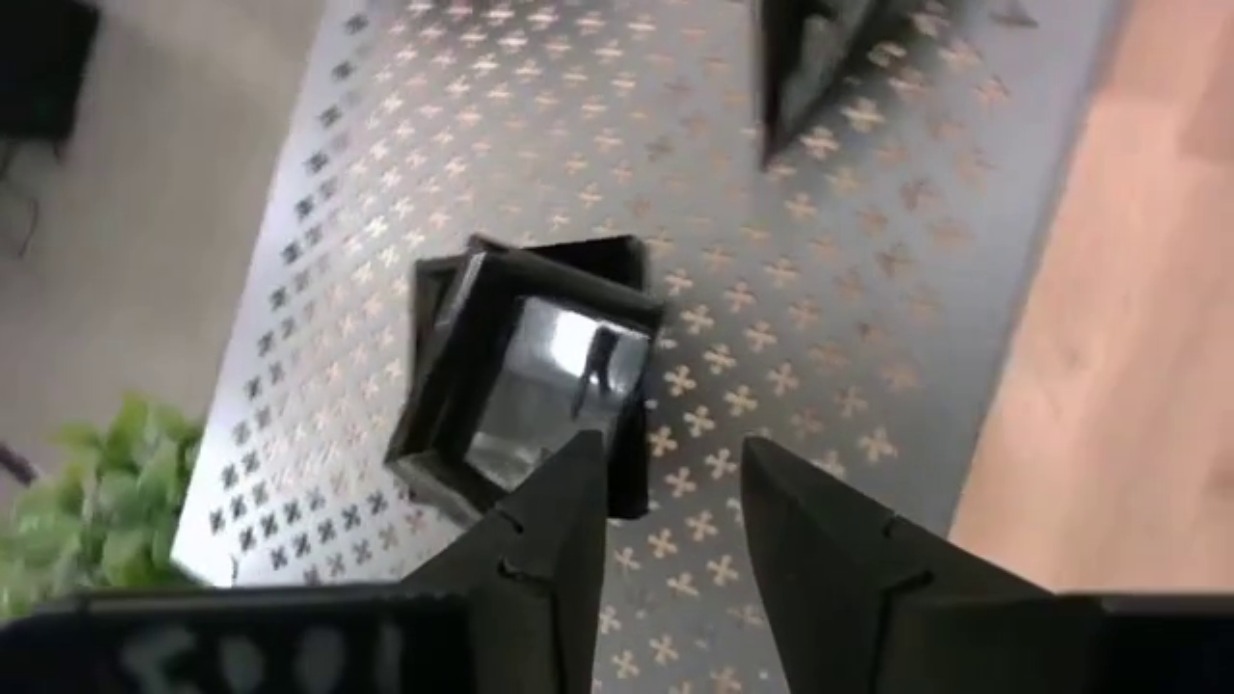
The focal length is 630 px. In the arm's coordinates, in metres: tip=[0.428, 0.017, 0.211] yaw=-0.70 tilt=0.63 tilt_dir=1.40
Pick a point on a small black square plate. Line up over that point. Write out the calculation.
Small black square plate: pixel (531, 367)
Where the gripper would land: (728, 463)
Error right in the picture ≈ -0.042 m
Error up in the picture ≈ 0.023 m
Picture right, in the arm's axes = (cos(yaw), sin(yaw)) = (cos(-0.70), sin(-0.70)) = (0.765, -0.644)
Picture up, in the arm's axes = (-sin(yaw), cos(yaw)) = (0.644, 0.765)
Move = error right × picture right + error up × picture up = -0.042 × (0.765, -0.644) + 0.023 × (0.644, 0.765) = (-0.017, 0.045) m
Target = tip + move = (0.428, 0.017) + (-0.017, 0.045) = (0.411, 0.062) m
Distance to move = √((-0.017)² + 0.045²) = 0.048 m
Lined up before the move (within 0.02 m)? 0.048 ≥ 0.02, so no
